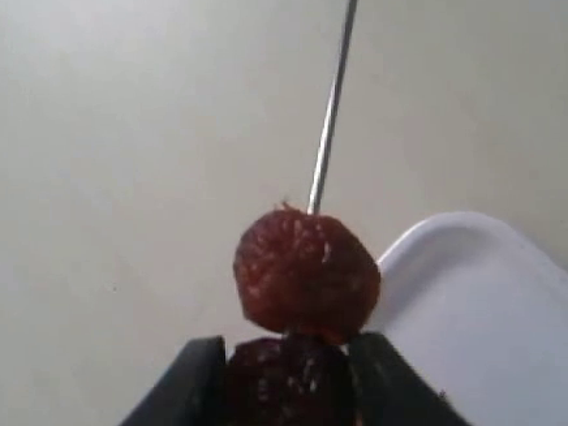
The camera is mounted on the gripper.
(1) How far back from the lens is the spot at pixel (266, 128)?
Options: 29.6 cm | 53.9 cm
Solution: 29.6 cm
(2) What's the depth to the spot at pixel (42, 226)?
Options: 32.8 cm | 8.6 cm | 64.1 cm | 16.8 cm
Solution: 32.8 cm
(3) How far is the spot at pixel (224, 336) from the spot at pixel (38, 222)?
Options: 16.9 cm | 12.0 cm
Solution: 12.0 cm
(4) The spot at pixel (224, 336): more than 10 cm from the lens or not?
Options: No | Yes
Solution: Yes
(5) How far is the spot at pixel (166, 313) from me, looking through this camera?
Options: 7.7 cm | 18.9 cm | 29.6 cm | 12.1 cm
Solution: 29.6 cm
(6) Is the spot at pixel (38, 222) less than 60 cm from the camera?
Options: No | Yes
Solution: Yes
